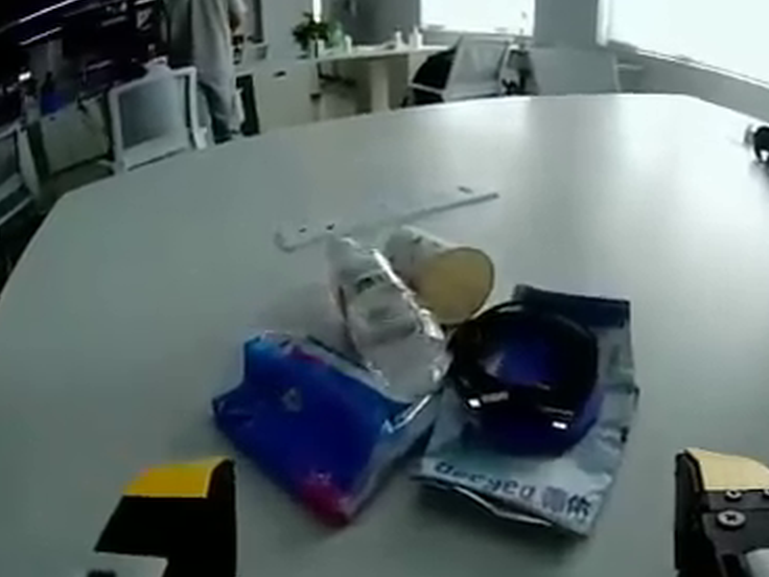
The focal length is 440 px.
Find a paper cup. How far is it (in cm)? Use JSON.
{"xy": [448, 274], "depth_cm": 33.2}
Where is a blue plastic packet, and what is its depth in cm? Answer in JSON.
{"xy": [312, 419], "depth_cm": 25.3}
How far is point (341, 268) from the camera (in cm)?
34.7
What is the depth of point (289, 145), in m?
0.828
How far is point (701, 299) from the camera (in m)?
0.387
